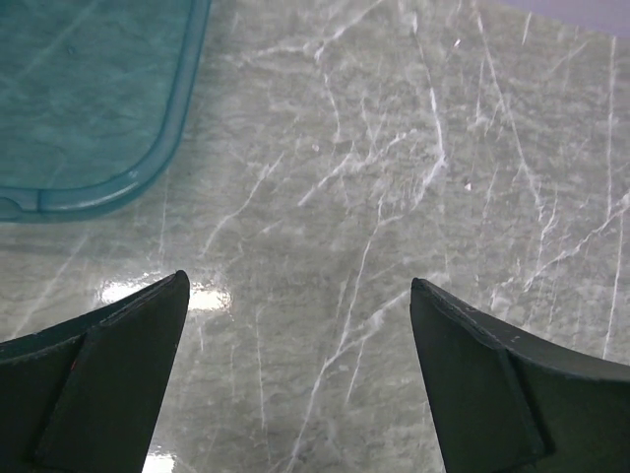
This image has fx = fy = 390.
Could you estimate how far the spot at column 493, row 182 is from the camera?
around 44cm
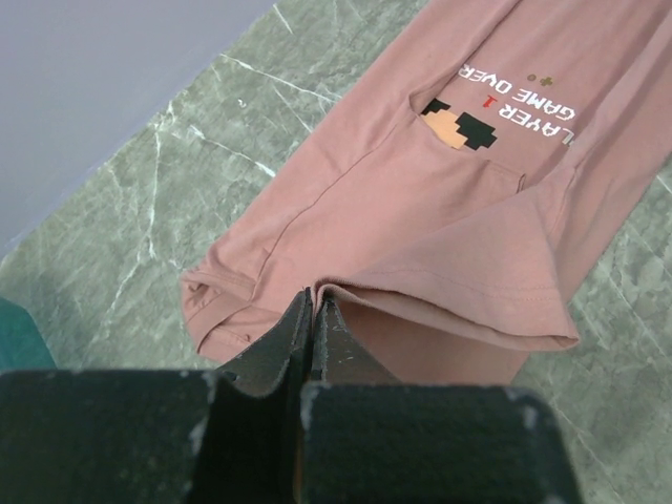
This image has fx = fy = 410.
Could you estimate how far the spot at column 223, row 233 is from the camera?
around 40cm
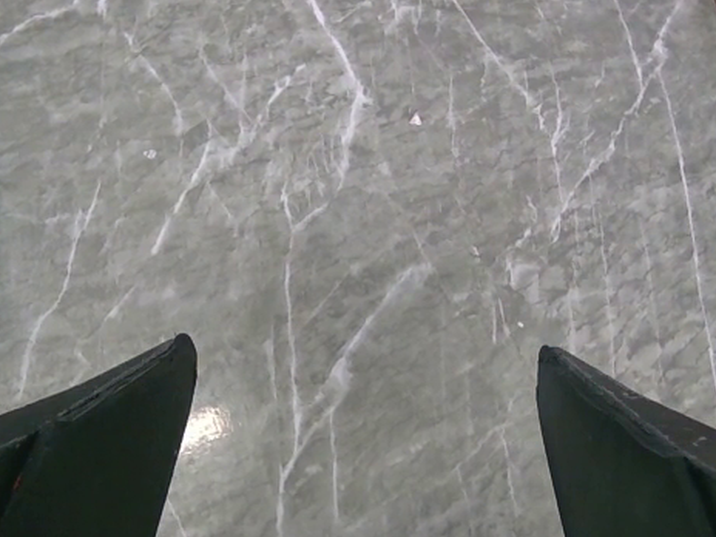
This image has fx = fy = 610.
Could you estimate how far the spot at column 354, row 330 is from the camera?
around 36cm
